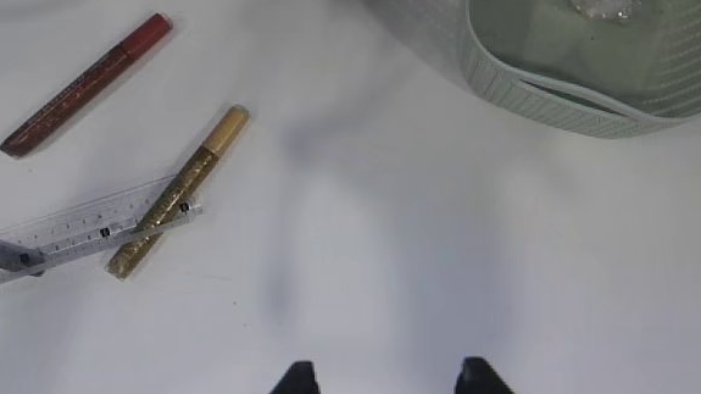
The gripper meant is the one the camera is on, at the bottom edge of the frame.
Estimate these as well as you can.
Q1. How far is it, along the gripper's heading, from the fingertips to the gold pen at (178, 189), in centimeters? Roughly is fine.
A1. Roughly 26 centimeters ahead of the tips.

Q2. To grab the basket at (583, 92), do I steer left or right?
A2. The answer is right.

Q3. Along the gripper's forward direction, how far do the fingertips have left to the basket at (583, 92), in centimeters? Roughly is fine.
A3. I'd say 21 centimeters.

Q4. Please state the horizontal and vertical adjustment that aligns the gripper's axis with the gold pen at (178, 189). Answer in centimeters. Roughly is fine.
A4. It's 12 centimeters to the left and 5 centimeters down in the gripper's frame.

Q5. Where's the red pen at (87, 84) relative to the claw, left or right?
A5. The answer is left.

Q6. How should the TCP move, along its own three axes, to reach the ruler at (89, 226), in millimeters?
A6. The hand-frame displacement from the fingertips to the ruler at (89, 226) is 182 millimeters to the left, 70 millimeters down and 260 millimeters forward.

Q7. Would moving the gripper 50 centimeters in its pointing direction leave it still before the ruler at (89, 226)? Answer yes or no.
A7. No

